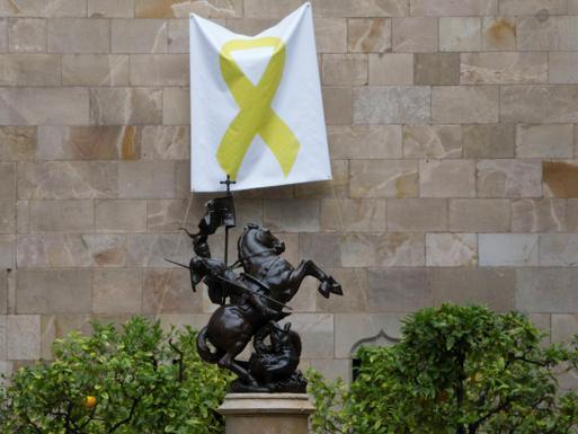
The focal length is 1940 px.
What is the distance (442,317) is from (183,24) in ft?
23.5

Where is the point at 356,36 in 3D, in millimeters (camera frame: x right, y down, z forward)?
(941, -2511, 26979)

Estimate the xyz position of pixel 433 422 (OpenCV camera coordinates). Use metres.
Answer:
(1.66, 2.36, 22.31)

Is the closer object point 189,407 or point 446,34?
point 189,407

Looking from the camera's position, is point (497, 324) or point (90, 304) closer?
point (497, 324)

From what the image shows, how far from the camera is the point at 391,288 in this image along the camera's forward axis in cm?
2670

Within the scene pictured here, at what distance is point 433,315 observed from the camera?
859 inches

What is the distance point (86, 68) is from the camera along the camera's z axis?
88.4 feet

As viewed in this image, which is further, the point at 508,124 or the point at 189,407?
the point at 508,124

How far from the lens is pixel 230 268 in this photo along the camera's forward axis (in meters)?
19.0

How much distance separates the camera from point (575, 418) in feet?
73.9

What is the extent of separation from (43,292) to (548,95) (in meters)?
7.51

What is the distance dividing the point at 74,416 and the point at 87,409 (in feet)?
0.66

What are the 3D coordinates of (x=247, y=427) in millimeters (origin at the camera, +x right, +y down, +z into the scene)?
(-388, 1960, 18013)

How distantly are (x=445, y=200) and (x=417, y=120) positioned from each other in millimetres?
1179

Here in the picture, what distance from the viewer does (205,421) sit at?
22835mm

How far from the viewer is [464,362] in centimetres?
2222

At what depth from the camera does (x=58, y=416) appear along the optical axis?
73.7 ft

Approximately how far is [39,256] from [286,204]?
11.4ft

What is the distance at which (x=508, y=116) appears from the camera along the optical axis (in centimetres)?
2694

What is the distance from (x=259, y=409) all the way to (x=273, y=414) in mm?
137
